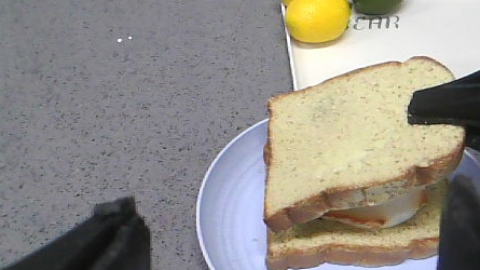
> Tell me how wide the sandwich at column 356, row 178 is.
12.7 centimeters
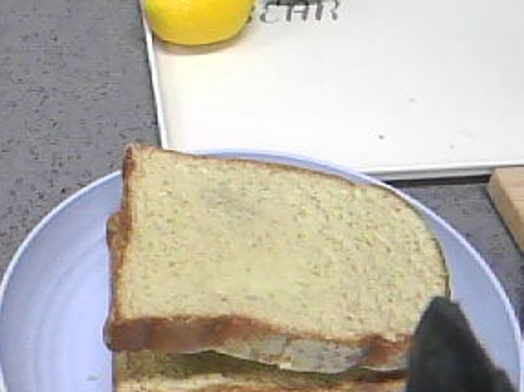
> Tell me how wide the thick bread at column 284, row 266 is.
14.2 centimeters
